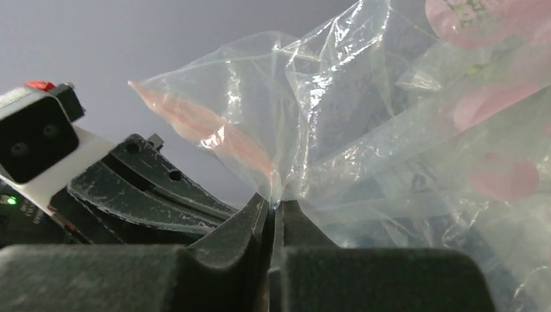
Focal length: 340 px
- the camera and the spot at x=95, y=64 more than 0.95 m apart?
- no
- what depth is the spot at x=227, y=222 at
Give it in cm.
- Roughly 10.0 cm from the viewpoint.
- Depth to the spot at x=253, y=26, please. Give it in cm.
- 49.3 cm, roughly.
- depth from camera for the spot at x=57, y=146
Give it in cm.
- Around 20.0 cm.
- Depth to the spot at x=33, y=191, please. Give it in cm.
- I'd say 19.0 cm.
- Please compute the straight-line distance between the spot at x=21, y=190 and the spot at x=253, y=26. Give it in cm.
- Approximately 38.3 cm.
